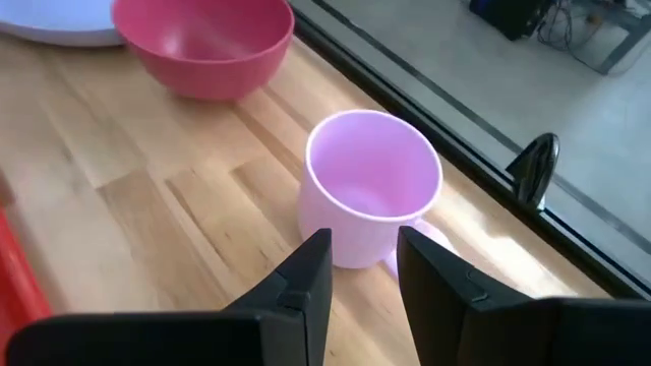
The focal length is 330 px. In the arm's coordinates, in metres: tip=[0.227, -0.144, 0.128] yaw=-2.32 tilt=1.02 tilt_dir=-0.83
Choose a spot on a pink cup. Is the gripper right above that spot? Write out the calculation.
Pink cup: at (371, 184)
Where the gripper would land: (321, 338)
Gap right in the image ≈ 0.036 m
Gap up in the image ≈ 0.111 m
Image right, in the arm's axes = (cos(yaw), sin(yaw)) = (cos(-2.32), sin(-2.32)) = (-0.681, -0.732)
Image up, in the arm's axes = (-sin(yaw), cos(yaw)) = (0.732, -0.681)
Move = gap right × image right + gap up × image up = 0.036 × (-0.681, -0.732) + 0.111 × (0.732, -0.681) = (0.057, -0.102) m
New position = tip + move = (0.227, -0.144) + (0.057, -0.102) = (0.284, -0.246) m
Distance to move = √(0.057² + (-0.102)²) = 0.117 m
Lined up (within 0.02 m)? 0.117 ≥ 0.02, so no
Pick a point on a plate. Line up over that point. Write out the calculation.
Plate: at (62, 29)
Where the gripper would land: (321, 338)
Gap right in the image ≈ -0.252 m
Gap up in the image ≈ 0.244 m
Image right, in the arm's axes = (cos(yaw), sin(yaw)) = (cos(-2.32), sin(-2.32)) = (-0.681, -0.732)
Image up, in the arm's axes = (-sin(yaw), cos(yaw)) = (0.732, -0.681)
Move = gap right × image right + gap up × image up = -0.252 × (-0.681, -0.732) + 0.244 × (0.732, -0.681) = (0.350, 0.018) m
New position = tip + move = (0.227, -0.144) + (0.350, 0.018) = (0.577, -0.126) m
Distance to move = √(0.350² + 0.018²) = 0.350 m
Lined up before the move (within 0.02 m)? 0.350 ≥ 0.02, so no
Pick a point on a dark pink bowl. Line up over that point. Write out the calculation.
Dark pink bowl: at (209, 45)
Where the gripper would land: (321, 338)
Gap right in the image ≈ -0.128 m
Gap up in the image ≈ 0.273 m
Image right, in the arm's axes = (cos(yaw), sin(yaw)) = (cos(-2.32), sin(-2.32)) = (-0.681, -0.732)
Image up, in the arm's axes = (-sin(yaw), cos(yaw)) = (0.732, -0.681)
Move = gap right × image right + gap up × image up = -0.128 × (-0.681, -0.732) + 0.273 × (0.732, -0.681) = (0.287, -0.092) m
New position = tip + move = (0.227, -0.144) + (0.287, -0.092) = (0.514, -0.236) m
Distance to move = √(0.287² + (-0.092)²) = 0.301 m
Lined up before the move (within 0.02 m)? 0.301 ≥ 0.02, so no
